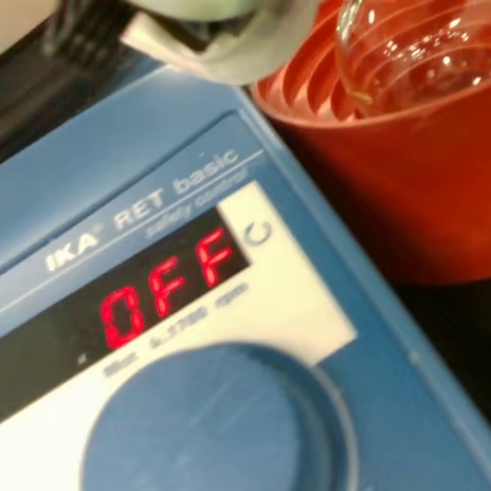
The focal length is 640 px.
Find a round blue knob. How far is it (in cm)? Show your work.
Position in the image: (221, 425)
Edges: (95, 425), (339, 425)
Apparent size = 339 − 95 = 244 px
Physical size ≈ 3.5 cm
Depth = focal length × physical size / apparent size = 640 × 3.5 / 244 = 9.2 cm
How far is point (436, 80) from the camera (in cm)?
16.3
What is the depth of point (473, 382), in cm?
13.6
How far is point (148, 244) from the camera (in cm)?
12.2
